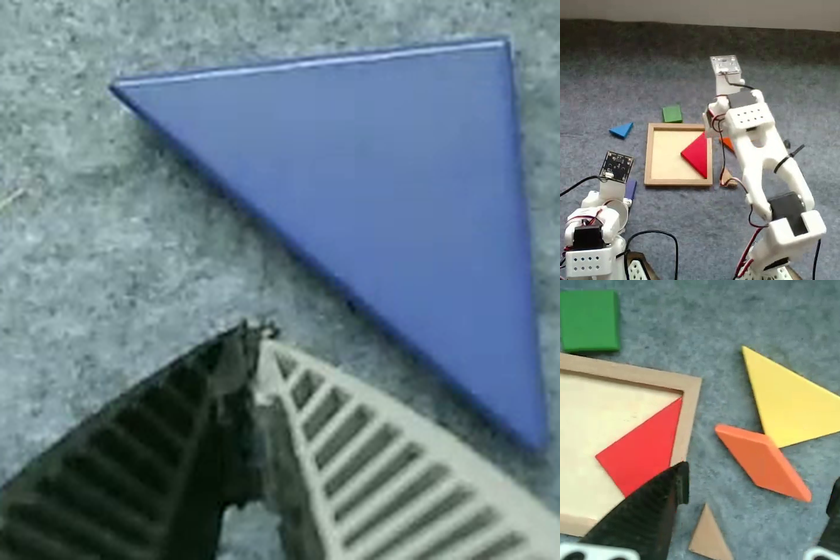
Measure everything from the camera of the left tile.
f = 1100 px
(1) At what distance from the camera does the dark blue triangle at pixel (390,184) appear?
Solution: 0.121 m
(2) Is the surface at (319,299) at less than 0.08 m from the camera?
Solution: No
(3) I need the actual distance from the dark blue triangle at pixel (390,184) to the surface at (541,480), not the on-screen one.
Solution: 0.038 m
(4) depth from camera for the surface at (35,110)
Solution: 0.140 m
